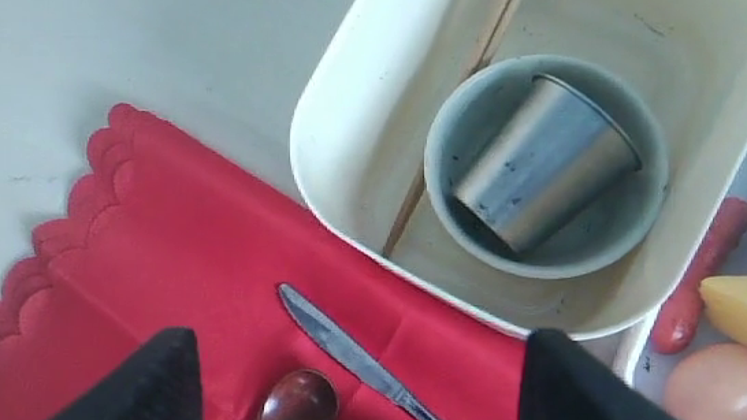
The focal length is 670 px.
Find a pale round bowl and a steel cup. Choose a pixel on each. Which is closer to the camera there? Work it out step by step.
Pale round bowl: at (445, 167), depth ≈ 39.0 cm
Steel cup: at (541, 162), depth ≈ 34.8 cm
Compare the depths: 34.8 < 39.0
Closer: steel cup
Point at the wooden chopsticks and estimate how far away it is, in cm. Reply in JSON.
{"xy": [497, 14], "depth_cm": 45.2}
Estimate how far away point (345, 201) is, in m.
0.412
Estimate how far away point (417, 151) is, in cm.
44.0
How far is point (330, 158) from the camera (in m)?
0.373
